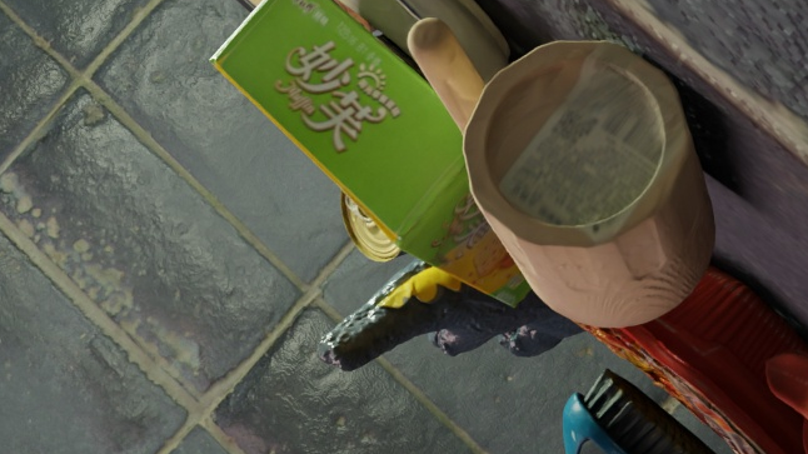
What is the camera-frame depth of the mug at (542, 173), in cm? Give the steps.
Opposite edges: (439, 21), (572, 321)
Actual size parallel to the image plane ≈ 12.7 cm
Size in the image = sqrt((572 - 439)^2 + (321 - 21)^2) = 328 px
Focal length ≈ 1150 px
Depth = focal length * actual size / size in the image = 1150 * 12.7 / 328 = 44.5 cm
